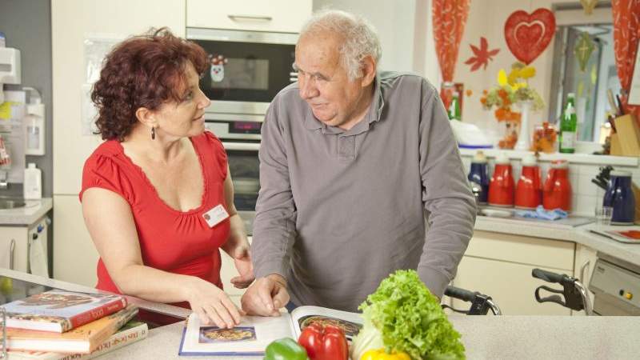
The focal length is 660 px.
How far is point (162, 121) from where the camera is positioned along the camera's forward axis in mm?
1845

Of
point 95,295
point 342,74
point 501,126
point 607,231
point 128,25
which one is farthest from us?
point 501,126

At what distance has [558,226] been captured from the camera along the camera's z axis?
3.00 meters

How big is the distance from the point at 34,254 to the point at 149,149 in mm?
1403

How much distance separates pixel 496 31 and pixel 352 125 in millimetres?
3883

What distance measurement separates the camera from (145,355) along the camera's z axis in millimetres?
1269

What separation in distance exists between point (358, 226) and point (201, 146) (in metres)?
0.60

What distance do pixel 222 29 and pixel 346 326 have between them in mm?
2447

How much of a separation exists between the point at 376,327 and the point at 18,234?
222cm

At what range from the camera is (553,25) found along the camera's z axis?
3777 mm

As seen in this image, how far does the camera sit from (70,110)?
11.2 feet

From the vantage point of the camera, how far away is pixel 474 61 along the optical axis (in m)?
4.52

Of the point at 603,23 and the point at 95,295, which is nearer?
the point at 95,295

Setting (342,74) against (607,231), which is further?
(607,231)

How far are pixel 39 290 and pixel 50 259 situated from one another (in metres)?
1.99

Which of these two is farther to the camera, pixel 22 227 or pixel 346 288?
pixel 22 227

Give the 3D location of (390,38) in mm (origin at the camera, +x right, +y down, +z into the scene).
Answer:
(464, -941, 4340)

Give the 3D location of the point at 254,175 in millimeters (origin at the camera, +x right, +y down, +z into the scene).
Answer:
(-371, -25, 3684)

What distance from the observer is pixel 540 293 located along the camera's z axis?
3039 mm

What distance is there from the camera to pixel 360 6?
4254 mm

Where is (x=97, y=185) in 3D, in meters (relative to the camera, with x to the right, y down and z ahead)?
(-0.59, 0.01, 1.73)

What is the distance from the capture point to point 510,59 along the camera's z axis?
5289 millimetres

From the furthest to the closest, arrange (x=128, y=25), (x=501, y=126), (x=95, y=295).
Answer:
(x=501, y=126) → (x=128, y=25) → (x=95, y=295)
